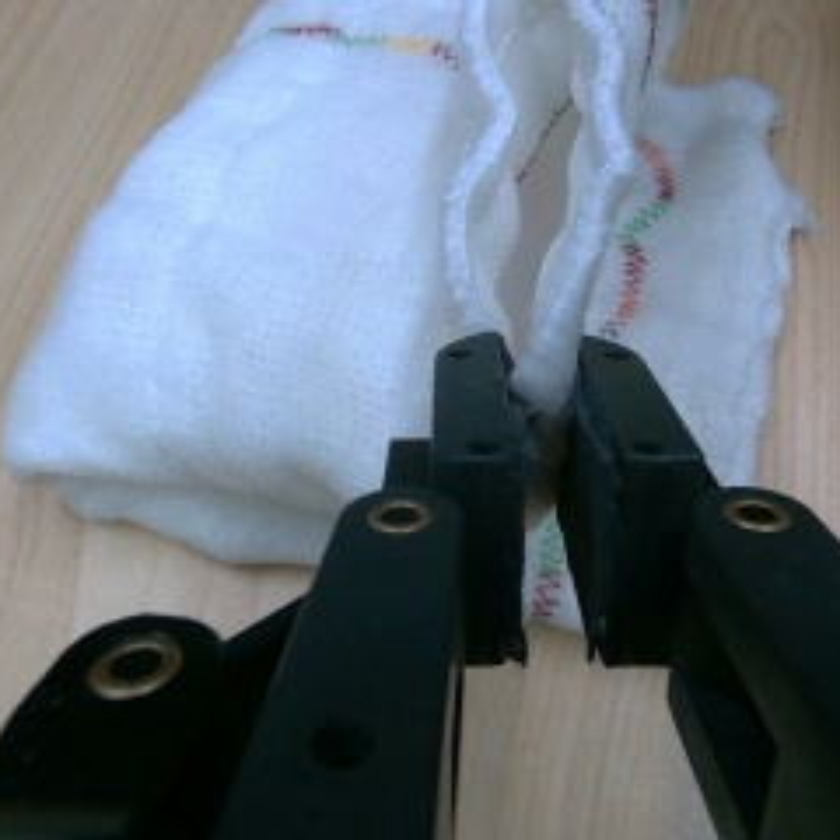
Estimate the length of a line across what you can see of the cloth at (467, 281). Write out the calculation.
Real span ~ 15.0 cm
Endpoints: (64, 281), (785, 281)
Span in pixels = 785 - 64 = 721 px
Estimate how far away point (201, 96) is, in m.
0.163
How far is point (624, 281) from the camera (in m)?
0.165
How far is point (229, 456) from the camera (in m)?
0.135
